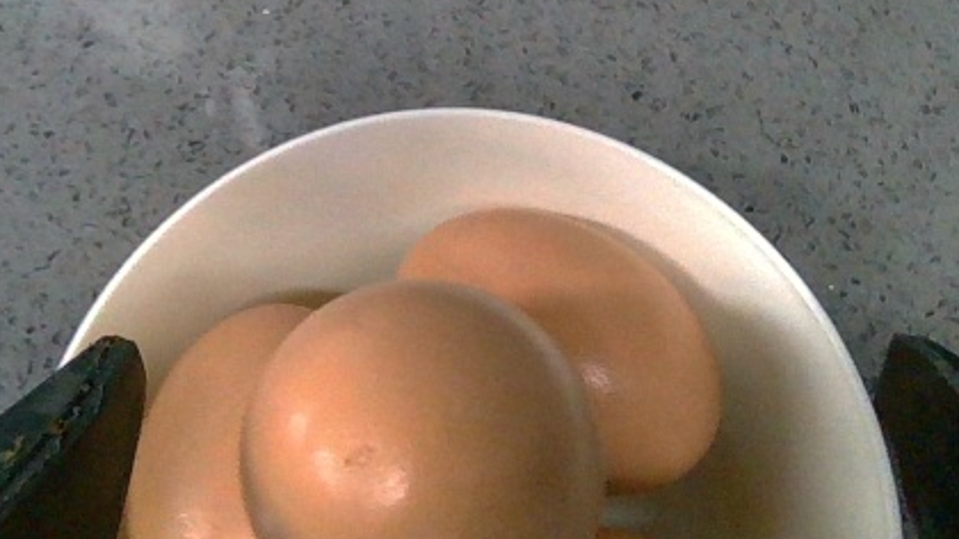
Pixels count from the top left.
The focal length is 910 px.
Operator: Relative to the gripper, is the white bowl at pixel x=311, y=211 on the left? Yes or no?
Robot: Yes
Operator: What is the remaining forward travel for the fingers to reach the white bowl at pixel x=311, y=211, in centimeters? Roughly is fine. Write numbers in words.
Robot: Five centimetres
